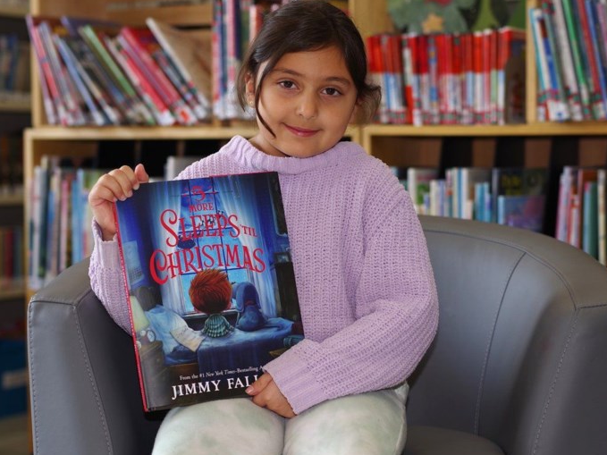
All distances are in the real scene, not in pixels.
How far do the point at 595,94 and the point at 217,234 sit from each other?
1.13 metres

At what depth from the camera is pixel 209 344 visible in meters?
1.54

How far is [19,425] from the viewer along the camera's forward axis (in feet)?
12.4

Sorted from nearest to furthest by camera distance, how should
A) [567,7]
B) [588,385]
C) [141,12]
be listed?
1. [588,385]
2. [567,7]
3. [141,12]

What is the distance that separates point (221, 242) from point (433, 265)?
46 cm

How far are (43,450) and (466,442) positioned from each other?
61 cm

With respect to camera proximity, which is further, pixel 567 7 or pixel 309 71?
pixel 567 7

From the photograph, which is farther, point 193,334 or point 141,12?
point 141,12

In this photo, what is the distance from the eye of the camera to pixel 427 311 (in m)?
1.58

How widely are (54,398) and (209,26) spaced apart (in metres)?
1.86

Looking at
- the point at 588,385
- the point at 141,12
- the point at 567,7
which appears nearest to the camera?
the point at 588,385

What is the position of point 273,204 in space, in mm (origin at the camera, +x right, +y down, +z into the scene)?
(-42, -32, 1594)

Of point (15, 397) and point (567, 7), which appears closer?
point (567, 7)

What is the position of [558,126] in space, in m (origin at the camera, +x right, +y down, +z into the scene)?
(0.55, -0.22, 2.45)

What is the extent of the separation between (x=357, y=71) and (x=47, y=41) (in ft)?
5.24

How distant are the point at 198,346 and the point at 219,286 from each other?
0.09 m

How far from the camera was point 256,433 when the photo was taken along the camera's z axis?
150 cm

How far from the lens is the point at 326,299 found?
1.64 metres

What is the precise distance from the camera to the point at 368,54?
8.67 ft

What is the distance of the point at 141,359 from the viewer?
5.05 ft

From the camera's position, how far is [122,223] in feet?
5.09

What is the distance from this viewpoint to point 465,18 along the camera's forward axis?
8.92ft

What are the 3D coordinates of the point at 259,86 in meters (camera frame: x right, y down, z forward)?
(-0.06, -0.21, 1.66)
